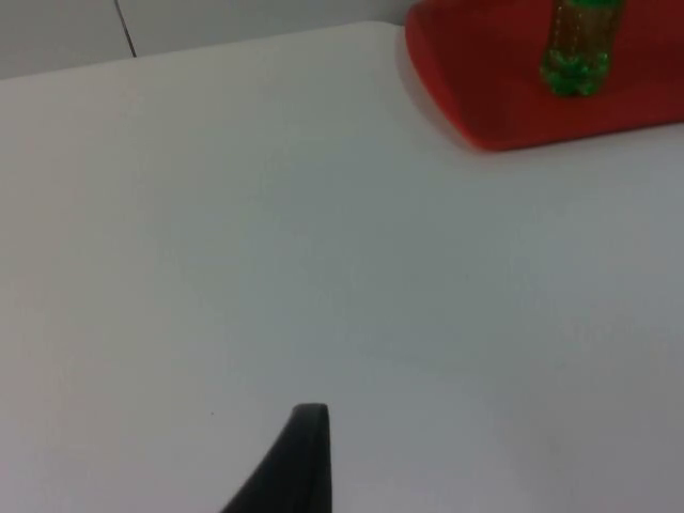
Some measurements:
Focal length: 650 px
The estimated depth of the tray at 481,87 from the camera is 0.65 m.
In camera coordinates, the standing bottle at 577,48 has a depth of 0.60 m.
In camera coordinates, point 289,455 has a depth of 0.10 m.
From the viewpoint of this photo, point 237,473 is 0.42 m away.
